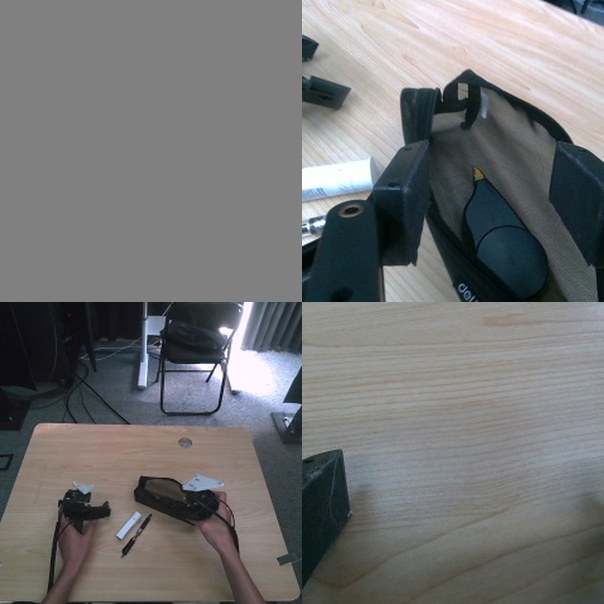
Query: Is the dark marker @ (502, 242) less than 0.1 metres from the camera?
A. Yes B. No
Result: B.
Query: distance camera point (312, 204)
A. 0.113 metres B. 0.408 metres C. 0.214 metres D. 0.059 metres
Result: C.
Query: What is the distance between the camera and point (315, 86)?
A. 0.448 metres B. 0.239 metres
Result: B.
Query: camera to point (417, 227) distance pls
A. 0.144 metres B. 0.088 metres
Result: B.
